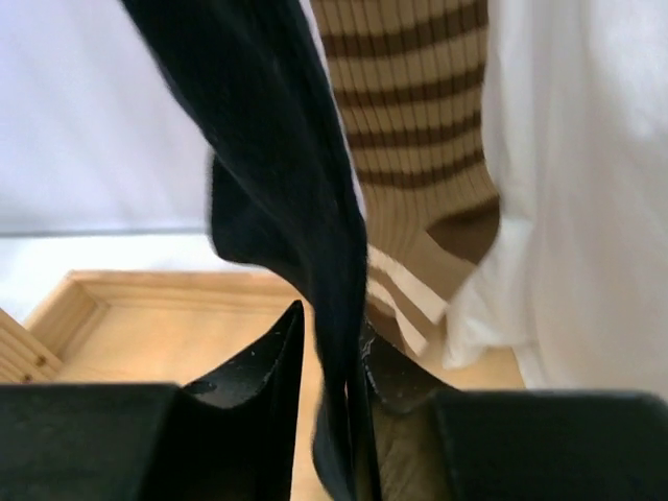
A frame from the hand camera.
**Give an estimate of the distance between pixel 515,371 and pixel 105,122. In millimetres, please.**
546

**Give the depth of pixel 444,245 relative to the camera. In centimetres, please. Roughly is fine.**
26

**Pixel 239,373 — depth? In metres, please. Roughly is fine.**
0.08

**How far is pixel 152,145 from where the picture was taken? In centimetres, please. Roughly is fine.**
53

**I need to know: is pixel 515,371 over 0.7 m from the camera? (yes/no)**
no

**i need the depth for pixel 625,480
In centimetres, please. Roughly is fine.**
3

